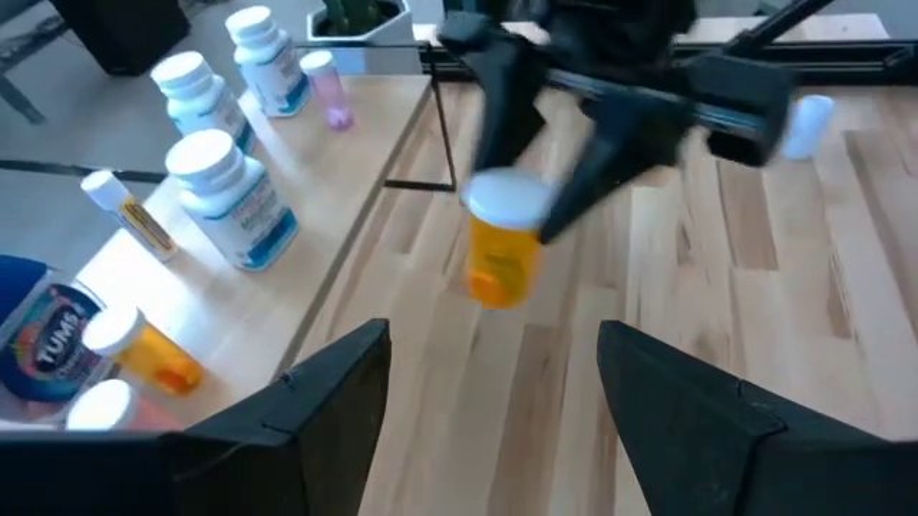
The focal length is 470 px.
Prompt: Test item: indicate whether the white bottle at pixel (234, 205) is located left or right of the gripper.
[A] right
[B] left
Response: [B]

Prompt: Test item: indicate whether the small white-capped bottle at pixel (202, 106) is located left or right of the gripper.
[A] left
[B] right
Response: [A]

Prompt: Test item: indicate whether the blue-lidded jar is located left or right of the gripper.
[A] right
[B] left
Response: [B]

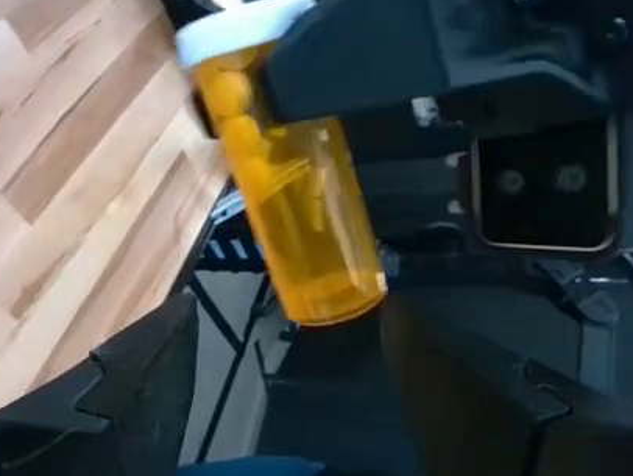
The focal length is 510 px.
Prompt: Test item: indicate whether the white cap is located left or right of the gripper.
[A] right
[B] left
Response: [B]

